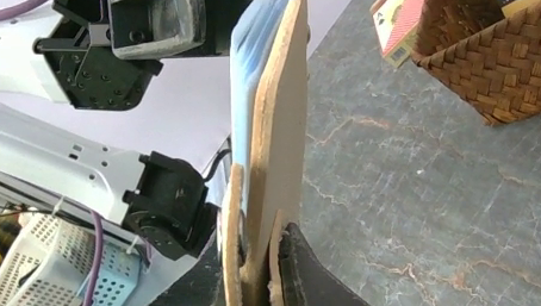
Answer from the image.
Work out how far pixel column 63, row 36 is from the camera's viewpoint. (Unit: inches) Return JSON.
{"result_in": 13.9}
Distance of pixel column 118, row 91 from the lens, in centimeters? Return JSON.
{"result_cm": 35.5}
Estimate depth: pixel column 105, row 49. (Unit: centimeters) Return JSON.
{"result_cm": 32.6}
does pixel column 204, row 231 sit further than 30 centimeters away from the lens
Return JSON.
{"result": true}
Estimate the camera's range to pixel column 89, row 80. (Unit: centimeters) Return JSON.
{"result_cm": 35.1}
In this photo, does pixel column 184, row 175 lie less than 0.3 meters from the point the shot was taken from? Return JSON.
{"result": false}
